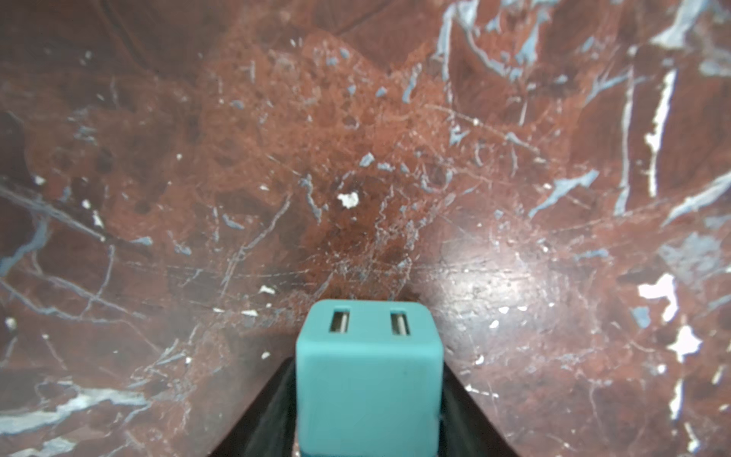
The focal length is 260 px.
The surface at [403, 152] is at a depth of 3.1 in.
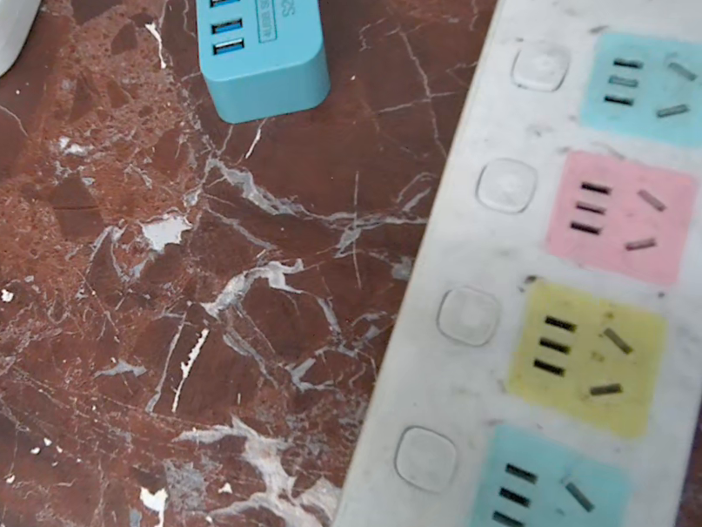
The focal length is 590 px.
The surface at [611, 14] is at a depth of 8.9 in.
